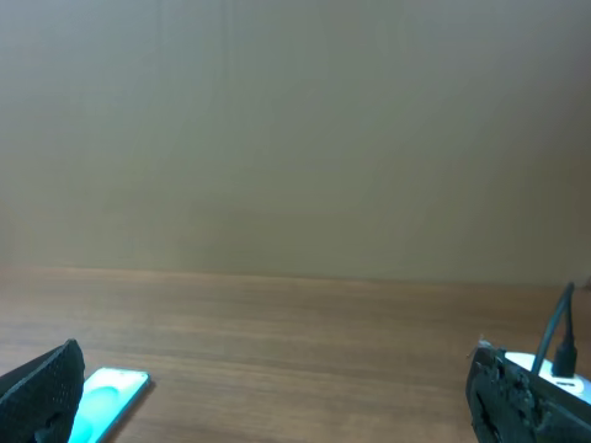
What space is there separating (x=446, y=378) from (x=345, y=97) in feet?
1.24

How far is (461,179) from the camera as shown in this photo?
1.890 feet

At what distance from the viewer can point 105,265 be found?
726 mm

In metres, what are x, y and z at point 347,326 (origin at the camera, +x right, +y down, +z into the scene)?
(0.067, 0.135, 0.516)

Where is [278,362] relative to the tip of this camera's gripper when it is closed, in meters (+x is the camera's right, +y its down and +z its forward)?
(-0.014, 0.125, 0.356)

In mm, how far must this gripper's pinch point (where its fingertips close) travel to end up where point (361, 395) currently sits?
340

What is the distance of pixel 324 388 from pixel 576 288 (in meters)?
0.42

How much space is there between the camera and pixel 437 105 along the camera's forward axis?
550mm

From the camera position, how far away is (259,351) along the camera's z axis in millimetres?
472

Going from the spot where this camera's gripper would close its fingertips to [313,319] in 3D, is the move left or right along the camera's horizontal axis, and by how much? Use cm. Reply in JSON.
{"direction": "right", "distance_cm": 2.8}

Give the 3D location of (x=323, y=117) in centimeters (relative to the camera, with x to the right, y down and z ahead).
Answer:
(4.0, -15.1, 58.0)

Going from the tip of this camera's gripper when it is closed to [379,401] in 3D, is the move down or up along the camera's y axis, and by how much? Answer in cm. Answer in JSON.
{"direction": "down", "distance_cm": 14.0}

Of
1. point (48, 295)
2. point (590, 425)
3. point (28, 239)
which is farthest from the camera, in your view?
point (28, 239)

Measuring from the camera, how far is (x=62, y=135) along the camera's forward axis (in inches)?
25.96

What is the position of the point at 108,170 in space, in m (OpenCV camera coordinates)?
(-0.318, -0.087, 0.664)

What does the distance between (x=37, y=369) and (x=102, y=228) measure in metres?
0.69

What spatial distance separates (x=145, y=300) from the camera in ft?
1.97

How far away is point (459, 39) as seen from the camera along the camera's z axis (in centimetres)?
52.1

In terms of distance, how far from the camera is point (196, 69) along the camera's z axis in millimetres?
587

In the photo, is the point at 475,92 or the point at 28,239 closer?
the point at 475,92

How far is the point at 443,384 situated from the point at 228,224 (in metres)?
0.39

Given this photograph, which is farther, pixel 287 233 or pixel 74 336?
pixel 287 233

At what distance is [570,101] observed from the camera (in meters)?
0.52

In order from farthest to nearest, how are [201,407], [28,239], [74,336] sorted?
[28,239], [74,336], [201,407]

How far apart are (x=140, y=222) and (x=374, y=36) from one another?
18.70 inches

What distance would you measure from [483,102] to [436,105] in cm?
5.9

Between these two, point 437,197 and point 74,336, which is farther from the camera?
point 437,197
